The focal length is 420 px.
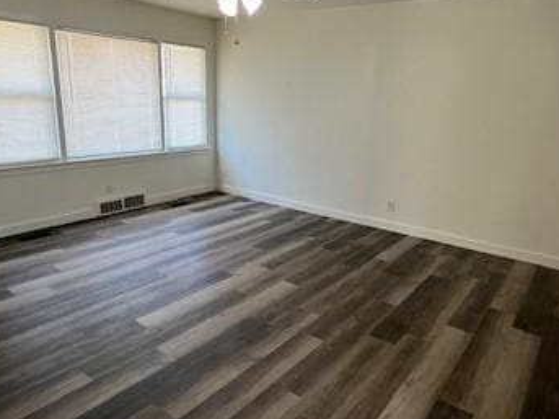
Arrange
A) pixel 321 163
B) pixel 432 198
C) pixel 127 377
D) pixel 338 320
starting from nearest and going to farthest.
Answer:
pixel 127 377 < pixel 338 320 < pixel 432 198 < pixel 321 163

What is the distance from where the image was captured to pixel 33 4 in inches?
159

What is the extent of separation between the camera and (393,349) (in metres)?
2.53

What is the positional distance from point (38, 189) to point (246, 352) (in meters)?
3.21

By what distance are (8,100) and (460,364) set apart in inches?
175

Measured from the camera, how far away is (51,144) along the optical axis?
4496mm

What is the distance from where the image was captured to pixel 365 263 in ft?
12.5

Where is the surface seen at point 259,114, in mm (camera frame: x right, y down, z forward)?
(-243, -1273, 5631)

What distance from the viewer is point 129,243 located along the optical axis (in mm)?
4161

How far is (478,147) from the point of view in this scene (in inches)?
157

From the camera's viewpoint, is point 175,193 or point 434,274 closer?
point 434,274

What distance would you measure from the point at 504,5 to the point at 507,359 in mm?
3012

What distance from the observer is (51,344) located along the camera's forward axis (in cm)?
254

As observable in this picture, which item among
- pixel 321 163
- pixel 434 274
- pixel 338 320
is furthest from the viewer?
pixel 321 163

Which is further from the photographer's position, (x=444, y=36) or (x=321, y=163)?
(x=321, y=163)

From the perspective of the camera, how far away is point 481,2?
373 cm

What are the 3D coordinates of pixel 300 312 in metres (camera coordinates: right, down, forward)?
(0.16, 0.71, 2.94)

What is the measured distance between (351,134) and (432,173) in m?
1.05

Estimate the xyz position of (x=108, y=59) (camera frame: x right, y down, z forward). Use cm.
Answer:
(-191, -169, 478)

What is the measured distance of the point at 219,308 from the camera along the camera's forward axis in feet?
9.69

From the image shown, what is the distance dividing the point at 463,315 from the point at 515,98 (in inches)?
82.7

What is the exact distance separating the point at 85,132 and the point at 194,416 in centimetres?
370
